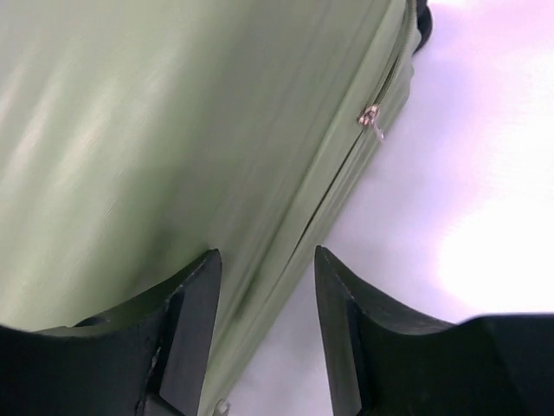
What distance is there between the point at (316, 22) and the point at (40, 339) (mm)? 132 millimeters
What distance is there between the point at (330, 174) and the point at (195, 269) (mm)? 103 millimeters
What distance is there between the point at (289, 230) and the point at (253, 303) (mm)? 46 millimeters
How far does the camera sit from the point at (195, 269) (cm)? Its depth is about 11.3 centimeters.
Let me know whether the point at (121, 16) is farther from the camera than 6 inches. Nope
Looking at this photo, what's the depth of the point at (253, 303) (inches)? 7.5 inches from the camera.
